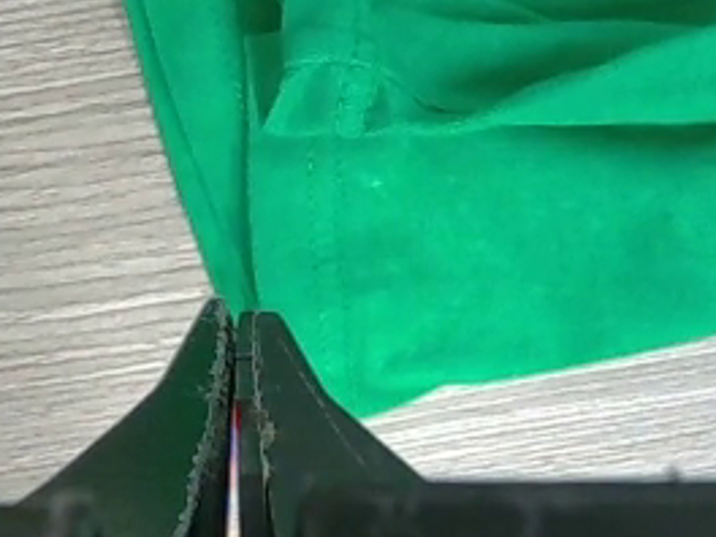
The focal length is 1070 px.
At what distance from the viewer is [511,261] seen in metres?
0.24

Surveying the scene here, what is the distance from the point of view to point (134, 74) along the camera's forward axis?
22.3 cm

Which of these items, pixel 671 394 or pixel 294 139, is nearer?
pixel 294 139

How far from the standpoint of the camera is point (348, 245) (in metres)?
0.24

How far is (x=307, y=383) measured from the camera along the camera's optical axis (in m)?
0.11

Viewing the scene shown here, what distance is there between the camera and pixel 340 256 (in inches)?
9.32

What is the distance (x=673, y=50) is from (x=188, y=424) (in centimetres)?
14.9

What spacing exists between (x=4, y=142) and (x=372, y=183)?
0.08m

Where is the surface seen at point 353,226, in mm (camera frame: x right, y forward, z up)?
(-1, 236, 9)

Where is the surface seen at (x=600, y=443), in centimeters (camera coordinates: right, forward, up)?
(5.9, 27.2, -4.3)

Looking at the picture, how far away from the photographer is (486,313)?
249 millimetres

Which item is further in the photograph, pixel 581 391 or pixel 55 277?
pixel 581 391

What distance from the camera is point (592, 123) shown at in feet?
0.70

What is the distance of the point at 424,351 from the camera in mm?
248

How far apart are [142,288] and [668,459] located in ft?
0.45

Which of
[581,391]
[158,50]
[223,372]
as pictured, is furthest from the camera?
[581,391]

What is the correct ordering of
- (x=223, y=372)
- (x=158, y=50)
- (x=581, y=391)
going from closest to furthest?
(x=223, y=372)
(x=158, y=50)
(x=581, y=391)

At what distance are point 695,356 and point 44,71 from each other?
0.551ft

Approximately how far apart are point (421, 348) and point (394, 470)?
157 mm

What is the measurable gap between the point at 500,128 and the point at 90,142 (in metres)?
0.09

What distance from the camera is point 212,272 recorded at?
23.8 cm

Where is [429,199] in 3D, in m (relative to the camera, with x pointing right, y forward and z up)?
(0.015, 0.236, 0.015)

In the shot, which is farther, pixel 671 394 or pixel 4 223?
pixel 671 394
